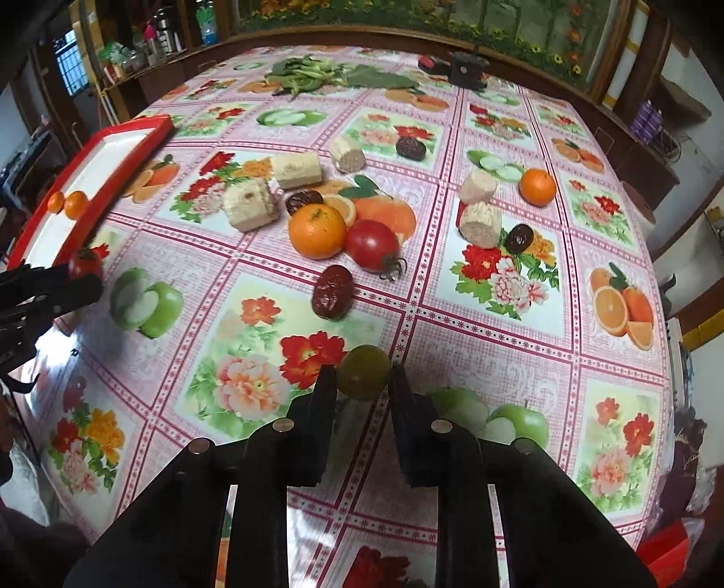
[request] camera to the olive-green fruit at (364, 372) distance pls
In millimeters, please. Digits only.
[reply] 112
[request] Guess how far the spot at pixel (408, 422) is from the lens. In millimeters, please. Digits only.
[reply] 80
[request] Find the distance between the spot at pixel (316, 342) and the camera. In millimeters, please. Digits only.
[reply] 152
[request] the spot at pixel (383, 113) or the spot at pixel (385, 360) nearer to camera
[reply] spot at pixel (385, 360)
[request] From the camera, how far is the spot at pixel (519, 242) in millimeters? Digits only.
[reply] 173
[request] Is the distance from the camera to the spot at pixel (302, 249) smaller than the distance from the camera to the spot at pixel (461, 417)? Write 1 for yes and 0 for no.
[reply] 0
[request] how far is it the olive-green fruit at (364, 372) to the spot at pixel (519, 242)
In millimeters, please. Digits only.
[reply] 147
